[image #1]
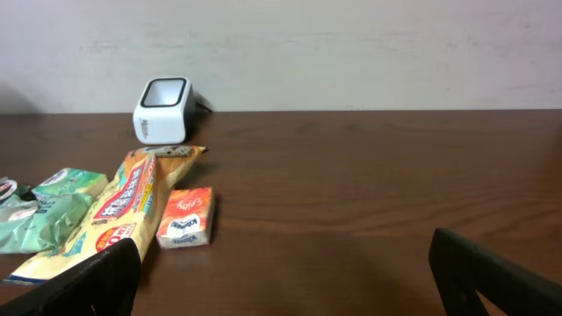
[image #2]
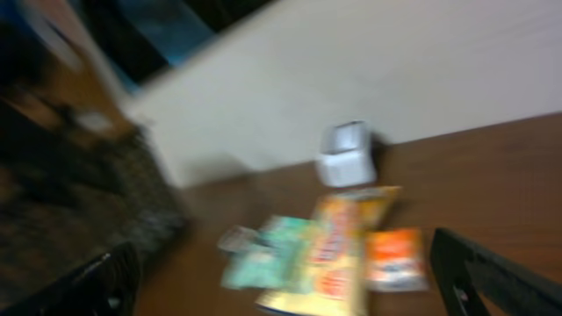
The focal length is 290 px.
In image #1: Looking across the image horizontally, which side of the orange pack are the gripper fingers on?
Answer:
right
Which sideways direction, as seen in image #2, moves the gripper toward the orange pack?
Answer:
right
